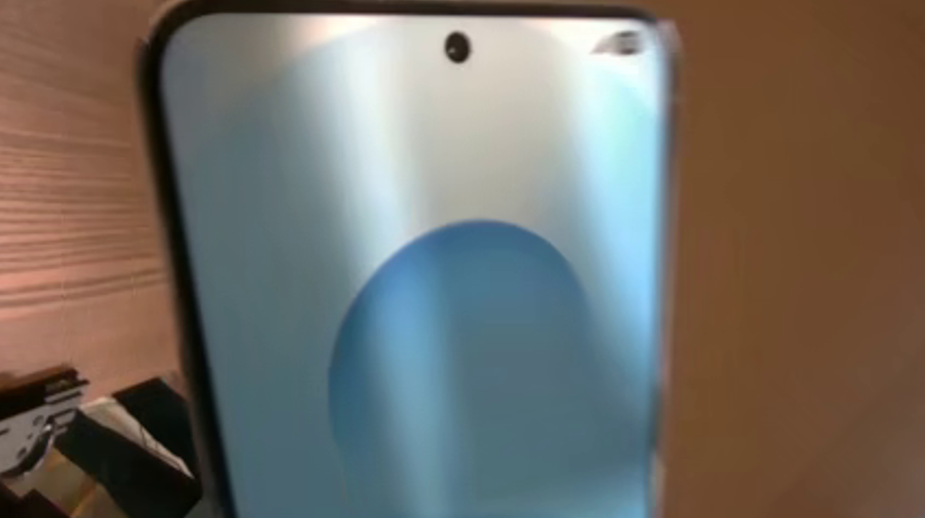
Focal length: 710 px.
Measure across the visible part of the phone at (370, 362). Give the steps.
True size ≈ 6.7 cm
Edges: (184, 362), (661, 362)
Size in the image = 661 − 184 = 477 px
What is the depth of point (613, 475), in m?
0.111
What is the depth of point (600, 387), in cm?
10.5
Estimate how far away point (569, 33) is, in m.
0.087
